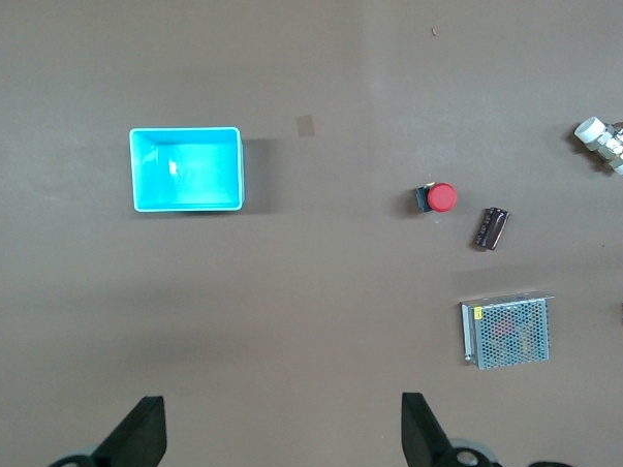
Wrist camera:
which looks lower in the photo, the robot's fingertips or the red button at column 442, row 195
the robot's fingertips
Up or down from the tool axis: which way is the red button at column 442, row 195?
up
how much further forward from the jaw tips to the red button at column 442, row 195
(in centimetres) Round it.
38
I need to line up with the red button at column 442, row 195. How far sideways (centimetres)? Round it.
right: 18
